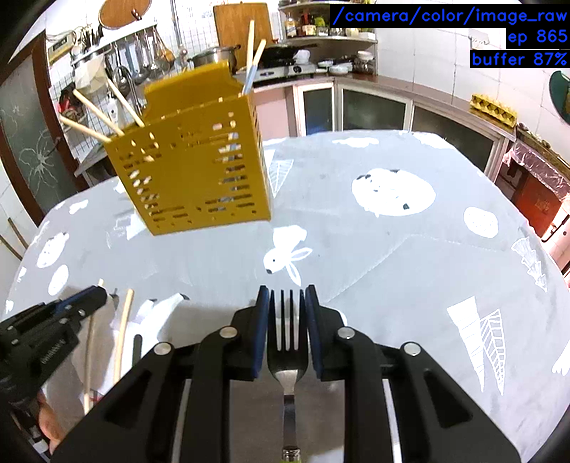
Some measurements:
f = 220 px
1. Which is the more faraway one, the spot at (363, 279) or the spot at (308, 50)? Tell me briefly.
That's the spot at (308, 50).
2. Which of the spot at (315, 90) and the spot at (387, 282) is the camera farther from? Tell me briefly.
The spot at (315, 90) is further.
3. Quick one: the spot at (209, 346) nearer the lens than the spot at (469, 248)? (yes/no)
Yes.
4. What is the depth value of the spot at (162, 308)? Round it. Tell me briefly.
16 cm or so.
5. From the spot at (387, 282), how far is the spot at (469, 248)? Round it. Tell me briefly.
Roughly 11 cm.
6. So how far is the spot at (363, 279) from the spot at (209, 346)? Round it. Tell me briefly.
approx 14 cm
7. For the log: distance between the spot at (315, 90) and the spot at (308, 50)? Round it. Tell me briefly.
Approximately 67 cm.
